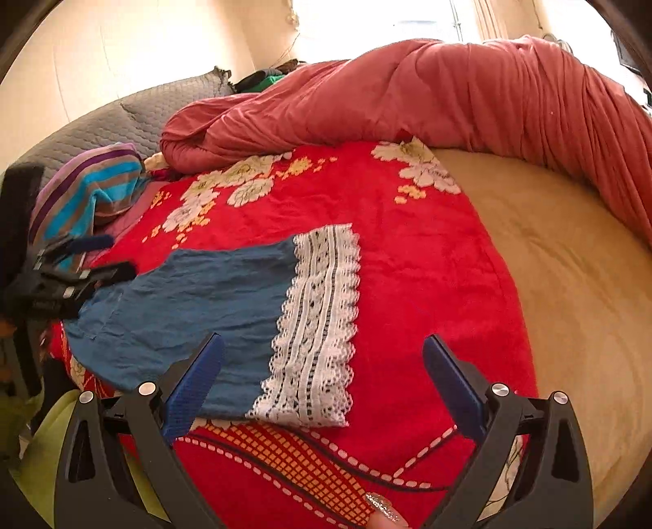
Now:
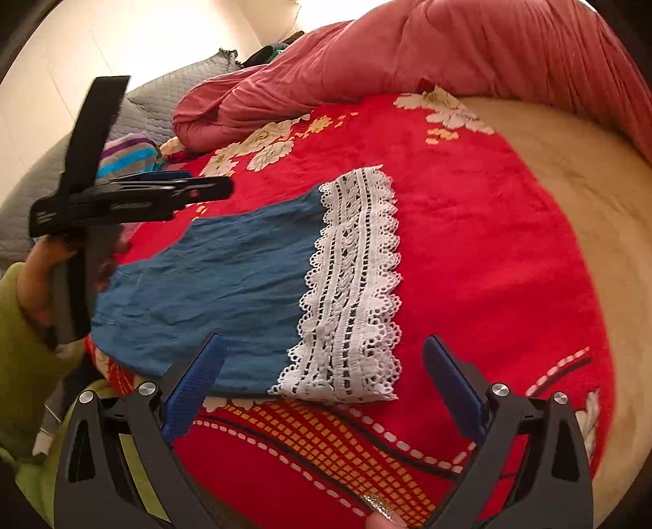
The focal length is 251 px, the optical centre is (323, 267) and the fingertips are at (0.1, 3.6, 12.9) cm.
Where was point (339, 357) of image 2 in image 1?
[303, 391]
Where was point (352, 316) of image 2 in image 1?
[315, 360]
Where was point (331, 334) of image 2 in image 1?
[298, 373]
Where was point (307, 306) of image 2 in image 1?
[278, 348]
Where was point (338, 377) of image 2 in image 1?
[303, 406]
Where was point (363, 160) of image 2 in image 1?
[337, 212]
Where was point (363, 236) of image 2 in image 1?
[328, 291]
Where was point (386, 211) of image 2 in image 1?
[350, 271]
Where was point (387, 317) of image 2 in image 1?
[343, 362]
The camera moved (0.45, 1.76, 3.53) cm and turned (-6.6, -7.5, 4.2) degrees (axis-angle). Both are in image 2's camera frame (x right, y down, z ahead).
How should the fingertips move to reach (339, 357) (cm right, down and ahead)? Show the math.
Same point in image 1: (303, 391)
Lens distortion: small
Corrected for the turn = (303, 391) rotated by (6.6, 7.5, -4.2) degrees = (344, 357)
Disparity in x = 344 - 339 = 5 px, too small to triangulate
Estimated depth ~ 11.5 cm
Right of the camera ~ 0.7 cm
Down from the camera ~ 4.3 cm
From the fingertips = (right, down, depth) - fingertips = (0.7, 4.3, 11.5) - (0.1, 3.6, 12.9) = (0.6, 0.7, -1.4) cm
Would the fingertips close on that exact spot? yes
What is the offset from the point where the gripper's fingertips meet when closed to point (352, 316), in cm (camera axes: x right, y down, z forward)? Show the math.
Same point in image 1: (315, 360)
Lens distortion: too large to triangulate
Estimated depth ~ 13.2 cm
Right of the camera = (x - centre x) * depth / focal length = (352 - 323) * 13.2 / 251 = 1.5 cm
Down from the camera = (y - centre y) * depth / focal length = (316 - 267) * 13.2 / 251 = 2.6 cm
From the fingertips = (right, down, depth) - fingertips = (1.5, 2.6, 13.2) - (0.1, 3.6, 12.9) = (1.4, -1.0, 0.3) cm
Would the fingertips close on that exact spot? maybe
